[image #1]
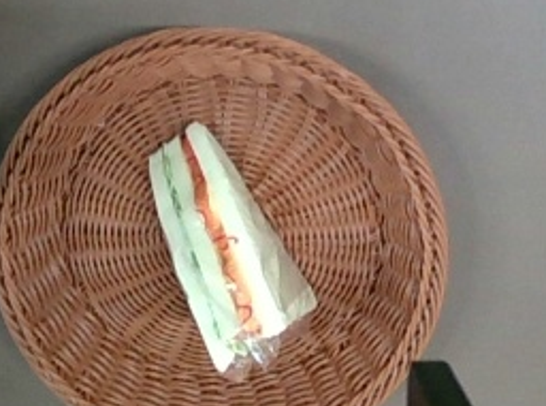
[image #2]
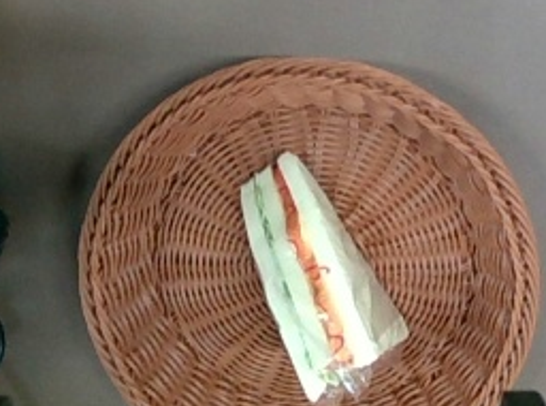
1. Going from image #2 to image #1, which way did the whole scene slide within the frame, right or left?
left
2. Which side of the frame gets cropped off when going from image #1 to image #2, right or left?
right
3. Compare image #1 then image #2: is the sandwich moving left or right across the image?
right
